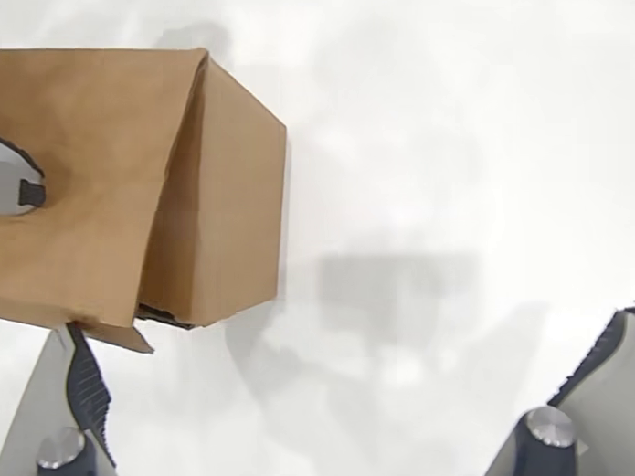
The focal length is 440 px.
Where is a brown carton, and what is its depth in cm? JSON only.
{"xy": [161, 163], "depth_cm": 10.7}
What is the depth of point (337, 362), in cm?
20.7
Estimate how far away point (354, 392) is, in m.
0.207
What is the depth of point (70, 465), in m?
0.076
